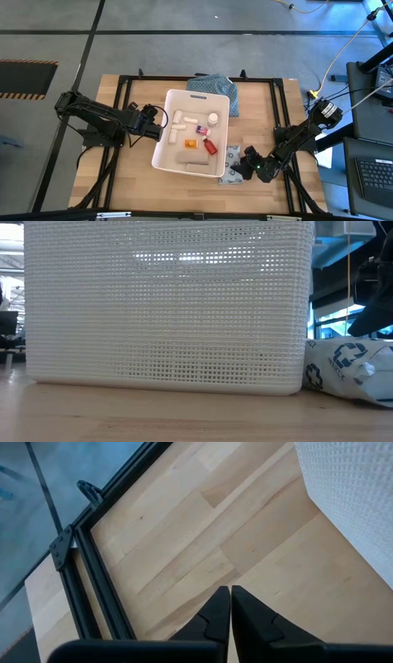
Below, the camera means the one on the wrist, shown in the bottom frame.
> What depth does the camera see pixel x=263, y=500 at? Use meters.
0.265
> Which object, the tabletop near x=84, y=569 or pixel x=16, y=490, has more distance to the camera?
pixel x=16, y=490
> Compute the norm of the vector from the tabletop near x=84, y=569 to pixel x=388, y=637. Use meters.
0.407
